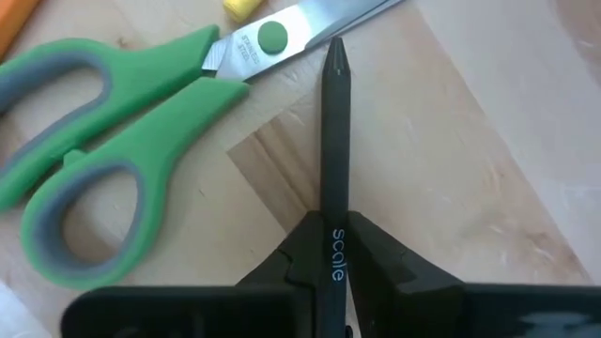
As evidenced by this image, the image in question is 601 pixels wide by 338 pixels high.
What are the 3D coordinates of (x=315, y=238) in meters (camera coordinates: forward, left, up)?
(0.083, -0.004, -0.018)

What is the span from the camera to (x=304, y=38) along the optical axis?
0.10 meters

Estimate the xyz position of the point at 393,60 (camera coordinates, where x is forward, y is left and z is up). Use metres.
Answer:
(0.112, -0.034, 0.041)

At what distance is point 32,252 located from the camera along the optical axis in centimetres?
9.5

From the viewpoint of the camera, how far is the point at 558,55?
0.12m

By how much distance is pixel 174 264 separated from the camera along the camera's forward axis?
10.9 centimetres

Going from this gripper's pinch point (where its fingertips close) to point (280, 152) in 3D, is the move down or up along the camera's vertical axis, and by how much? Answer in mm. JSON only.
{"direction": "up", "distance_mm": 25}

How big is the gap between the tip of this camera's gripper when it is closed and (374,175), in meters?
0.02

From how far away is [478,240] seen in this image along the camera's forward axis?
11.9 cm

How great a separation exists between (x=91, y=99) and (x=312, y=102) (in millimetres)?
76

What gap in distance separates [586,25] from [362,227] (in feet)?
0.39

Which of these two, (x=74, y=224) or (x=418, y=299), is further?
(x=74, y=224)

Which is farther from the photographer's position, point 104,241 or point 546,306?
point 104,241

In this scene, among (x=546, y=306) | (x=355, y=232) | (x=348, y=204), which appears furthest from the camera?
(x=348, y=204)

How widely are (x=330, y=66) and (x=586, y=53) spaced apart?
103 mm

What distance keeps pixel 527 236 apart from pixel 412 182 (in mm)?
53

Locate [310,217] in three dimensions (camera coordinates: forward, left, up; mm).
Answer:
(100, -3, -15)

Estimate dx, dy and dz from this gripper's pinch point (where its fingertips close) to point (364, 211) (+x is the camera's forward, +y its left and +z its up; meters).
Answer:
(0.006, -0.013, 0.003)

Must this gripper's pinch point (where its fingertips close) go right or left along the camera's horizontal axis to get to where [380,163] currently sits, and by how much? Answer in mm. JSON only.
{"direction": "right", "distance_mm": 19}

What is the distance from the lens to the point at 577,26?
116 mm

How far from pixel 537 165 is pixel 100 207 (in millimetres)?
164

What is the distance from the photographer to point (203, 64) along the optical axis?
0.333 feet

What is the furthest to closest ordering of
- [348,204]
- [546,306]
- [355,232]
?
[348,204], [355,232], [546,306]

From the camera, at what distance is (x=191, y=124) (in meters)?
0.10

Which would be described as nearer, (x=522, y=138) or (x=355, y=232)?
(x=355, y=232)

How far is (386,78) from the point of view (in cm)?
11.2

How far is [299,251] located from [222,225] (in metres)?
0.05
